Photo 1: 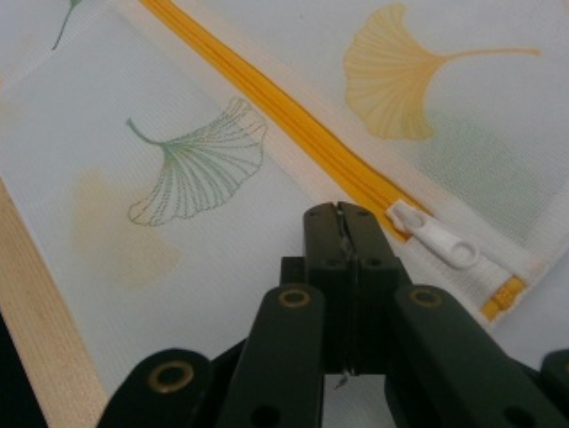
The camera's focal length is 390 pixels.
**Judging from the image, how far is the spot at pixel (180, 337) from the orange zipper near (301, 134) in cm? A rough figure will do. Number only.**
7

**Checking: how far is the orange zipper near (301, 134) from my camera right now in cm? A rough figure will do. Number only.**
13

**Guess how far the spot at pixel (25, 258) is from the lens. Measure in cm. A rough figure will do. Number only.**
17

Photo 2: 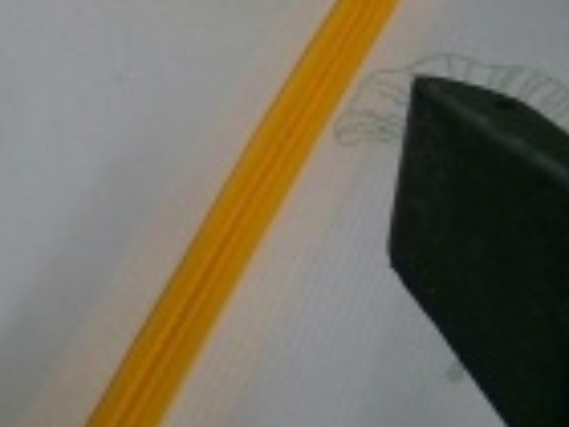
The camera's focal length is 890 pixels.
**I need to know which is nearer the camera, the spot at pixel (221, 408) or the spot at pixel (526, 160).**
spot at pixel (526, 160)

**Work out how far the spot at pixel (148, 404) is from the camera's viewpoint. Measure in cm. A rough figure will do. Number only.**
14

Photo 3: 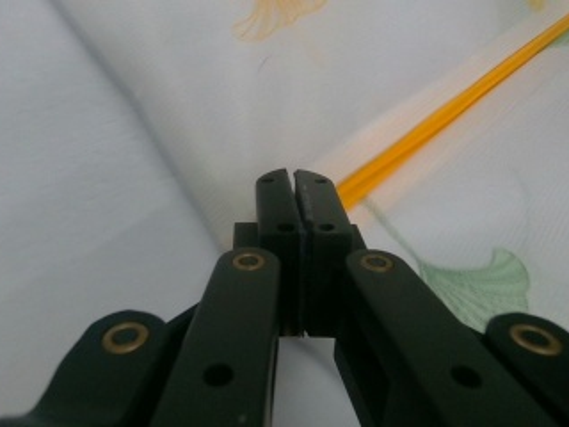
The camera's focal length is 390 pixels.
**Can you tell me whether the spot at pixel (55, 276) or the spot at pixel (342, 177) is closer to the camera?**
spot at pixel (55, 276)

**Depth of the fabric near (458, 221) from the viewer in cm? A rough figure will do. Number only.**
15

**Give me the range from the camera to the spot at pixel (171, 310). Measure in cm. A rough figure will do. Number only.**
12

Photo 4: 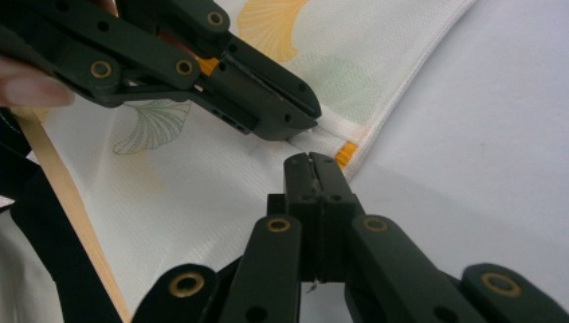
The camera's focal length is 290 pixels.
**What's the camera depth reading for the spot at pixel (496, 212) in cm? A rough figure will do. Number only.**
9

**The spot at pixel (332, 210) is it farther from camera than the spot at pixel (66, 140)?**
No.

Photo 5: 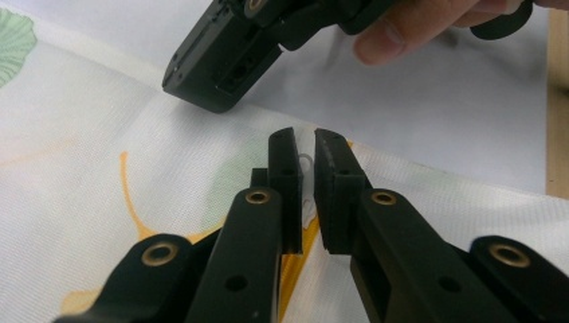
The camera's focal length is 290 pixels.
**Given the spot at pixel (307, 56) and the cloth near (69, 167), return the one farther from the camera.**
spot at pixel (307, 56)

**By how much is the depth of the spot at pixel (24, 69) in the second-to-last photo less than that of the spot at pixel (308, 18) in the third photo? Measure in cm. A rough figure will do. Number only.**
6

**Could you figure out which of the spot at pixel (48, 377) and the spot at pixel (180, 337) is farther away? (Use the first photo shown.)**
spot at pixel (48, 377)

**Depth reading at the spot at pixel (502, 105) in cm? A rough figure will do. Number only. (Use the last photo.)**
14

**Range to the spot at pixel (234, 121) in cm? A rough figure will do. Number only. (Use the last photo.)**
12

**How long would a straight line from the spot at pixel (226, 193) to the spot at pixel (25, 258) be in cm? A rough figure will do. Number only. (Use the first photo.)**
10

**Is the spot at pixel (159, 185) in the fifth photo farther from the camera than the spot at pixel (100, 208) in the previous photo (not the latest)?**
No.

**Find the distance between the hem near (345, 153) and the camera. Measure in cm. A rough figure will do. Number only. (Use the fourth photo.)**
10

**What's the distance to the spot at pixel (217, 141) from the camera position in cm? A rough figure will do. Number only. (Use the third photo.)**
13

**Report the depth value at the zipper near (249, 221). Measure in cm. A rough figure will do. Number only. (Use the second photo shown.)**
16

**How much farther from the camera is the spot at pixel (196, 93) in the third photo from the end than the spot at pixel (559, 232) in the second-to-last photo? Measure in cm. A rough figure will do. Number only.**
5

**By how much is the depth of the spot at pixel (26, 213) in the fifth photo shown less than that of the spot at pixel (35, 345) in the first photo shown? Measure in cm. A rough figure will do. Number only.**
5

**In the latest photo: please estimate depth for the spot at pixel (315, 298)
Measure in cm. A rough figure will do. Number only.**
10

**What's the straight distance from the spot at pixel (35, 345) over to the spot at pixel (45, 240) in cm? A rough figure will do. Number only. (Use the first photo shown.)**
4

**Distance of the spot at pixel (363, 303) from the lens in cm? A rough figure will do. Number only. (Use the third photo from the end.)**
7

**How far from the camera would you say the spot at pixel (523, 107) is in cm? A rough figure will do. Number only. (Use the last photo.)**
14

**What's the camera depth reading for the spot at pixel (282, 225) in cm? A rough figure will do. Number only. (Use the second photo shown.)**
16

